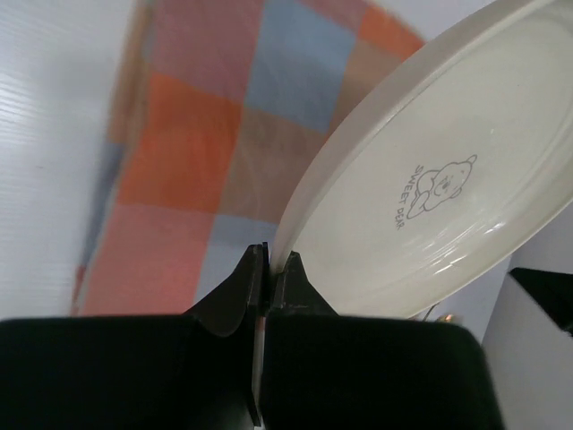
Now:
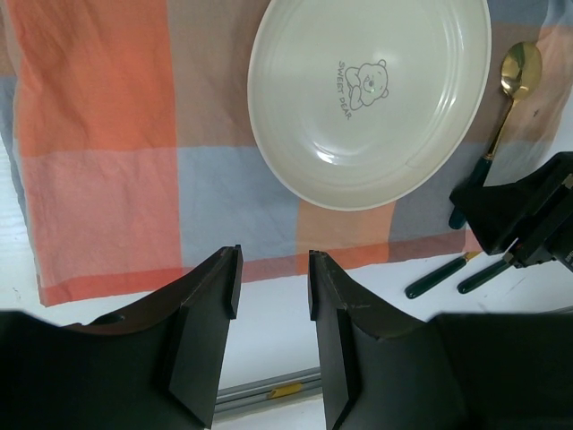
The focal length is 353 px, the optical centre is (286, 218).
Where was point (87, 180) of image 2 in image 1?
[148, 229]
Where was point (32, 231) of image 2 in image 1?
[89, 265]
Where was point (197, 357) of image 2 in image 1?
on the gripper
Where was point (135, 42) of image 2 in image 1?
[216, 141]
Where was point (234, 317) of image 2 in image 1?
moved
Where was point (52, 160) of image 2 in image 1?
[131, 209]
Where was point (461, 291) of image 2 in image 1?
hidden
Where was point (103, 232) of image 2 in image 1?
[141, 274]
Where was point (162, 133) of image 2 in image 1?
[211, 204]
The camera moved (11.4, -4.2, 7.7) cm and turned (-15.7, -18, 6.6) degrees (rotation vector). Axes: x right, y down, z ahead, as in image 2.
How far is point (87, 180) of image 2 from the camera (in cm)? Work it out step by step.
Match in image 1: (148, 229)
Lens distortion: small
With the camera's turn undone = (148, 229) rotated by (15.7, 18, -6.6) degrees = (260, 142)
Parallax in x = 260 − 87 = 173 px
Pixels from centre = 260 − 286 = -26 px
Depth = (focal length × move right − pixels from centre × move ahead) ÷ parallax = (353 × 11.4 − (-26) × 7.7) ÷ 173 = (4024.2 − (-200.2)) ÷ 173 = 4224.4 ÷ 173 = 24.4 cm
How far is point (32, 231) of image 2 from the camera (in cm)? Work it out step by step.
Match in image 1: (89, 265)
Lens distortion: small
With the camera's turn undone = (89, 265) rotated by (15.7, 18, -6.6) degrees = (218, 181)
Parallax in x = 218 − 32 = 186 px
Pixels from centre = 218 − 286 = -68 px
Depth = (focal length × move right − pixels from centre × move ahead) ÷ parallax = (353 × 11.4 − (-68) × 7.7) ÷ 186 = (4024.2 − (-523.6)) ÷ 186 = 4547.8 ÷ 186 = 24.5 cm
